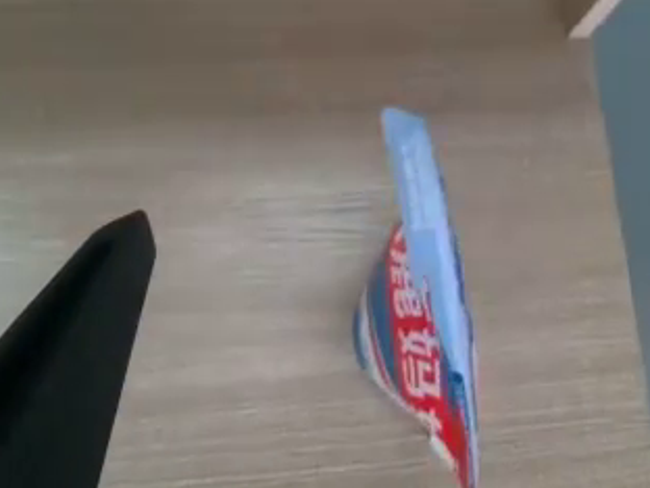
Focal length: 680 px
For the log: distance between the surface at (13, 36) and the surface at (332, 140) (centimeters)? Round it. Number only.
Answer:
21
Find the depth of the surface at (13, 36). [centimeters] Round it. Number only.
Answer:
44
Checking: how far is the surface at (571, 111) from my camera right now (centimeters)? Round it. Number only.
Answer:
46
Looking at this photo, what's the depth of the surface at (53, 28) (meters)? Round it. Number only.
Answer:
0.44
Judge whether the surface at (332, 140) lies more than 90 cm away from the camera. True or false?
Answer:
False
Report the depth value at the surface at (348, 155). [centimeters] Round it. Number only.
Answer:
44
